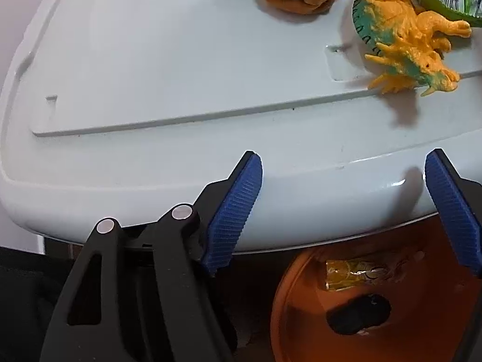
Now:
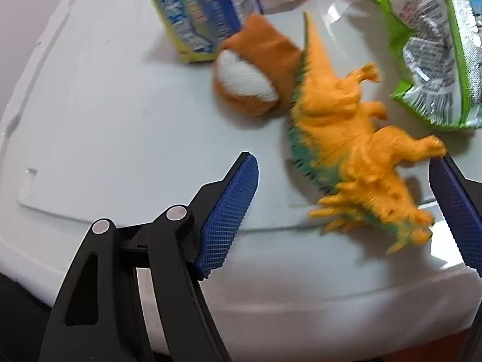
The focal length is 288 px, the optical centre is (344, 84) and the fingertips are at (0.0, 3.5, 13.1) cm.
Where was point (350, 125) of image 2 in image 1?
[403, 4]
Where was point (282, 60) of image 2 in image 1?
out of view
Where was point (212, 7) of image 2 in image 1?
out of view
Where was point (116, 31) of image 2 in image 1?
out of view
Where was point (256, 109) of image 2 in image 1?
[314, 2]
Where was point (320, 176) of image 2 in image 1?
[376, 37]
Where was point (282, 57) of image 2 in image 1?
out of view
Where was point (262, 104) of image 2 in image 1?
out of view
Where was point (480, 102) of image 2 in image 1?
[477, 3]
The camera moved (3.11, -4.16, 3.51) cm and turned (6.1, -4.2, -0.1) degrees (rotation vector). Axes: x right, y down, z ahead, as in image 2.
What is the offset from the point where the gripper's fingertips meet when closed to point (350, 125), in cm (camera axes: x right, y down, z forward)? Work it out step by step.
In image 1: (403, 4)
Lens distortion: small
With the camera's turn undone = (403, 4) rotated by (-6.1, 4.2, 0.1) degrees = (424, 35)
Shift in y = 35 - 125 = -90 px
Pixels from centre = 35 - 84 = -49 px
Depth = (focal length × move down - pixels from centre × move ahead) / shift = (288 × (-4.16) - (-49) × 3.51) / (-90) = (-1198.08 - (-171.99)) / (-90) = -1026.09 / (-90) = 11.4 cm
Right of the camera = (x - centre x) × depth / focal length = (350 - 344) × 11.4 / 288 = 0.2 cm
Down from the camera = (y - centre y) × depth / focal length = (125 - 84) × 11.4 / 288 = 1.6 cm
Offset = (right, down, depth) - fingertips = (0.2, 1.6, 11.4) - (0.0, 3.5, 13.1) = (0.2, -1.9, -1.7) cm
Would closing now pinch that exact spot? no
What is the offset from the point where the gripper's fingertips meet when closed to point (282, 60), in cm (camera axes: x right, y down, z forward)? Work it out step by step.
In image 1: out of view, so can't triangulate
Estimated depth ≈ 13.4 cm
Right of the camera = (x - centre x) × depth / focal length = (282 - 344) × 13.4 / 288 = -2.9 cm
Down from the camera = (y - centre y) × depth / focal length = (60 - 84) × 13.4 / 288 = -1.1 cm
Offset = (right, down, depth) - fingertips = (-2.9, -1.1, 13.4) - (0.0, 3.5, 13.1) = (-2.9, -4.6, 0.3) cm
Would closing now pinch that exact spot? no
